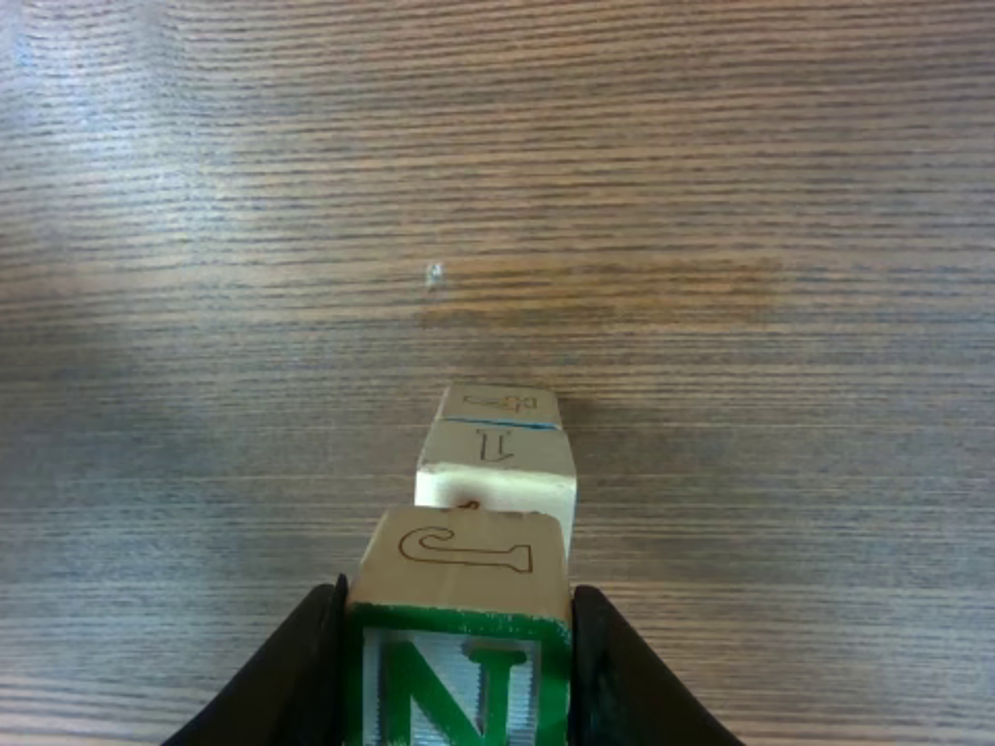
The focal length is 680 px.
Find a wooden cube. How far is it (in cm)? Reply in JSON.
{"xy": [457, 614], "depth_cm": 8.5}
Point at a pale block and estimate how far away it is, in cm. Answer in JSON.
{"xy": [494, 467], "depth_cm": 12.9}
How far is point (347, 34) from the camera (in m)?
0.17
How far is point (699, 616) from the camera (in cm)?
19.6
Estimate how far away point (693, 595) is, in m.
0.20
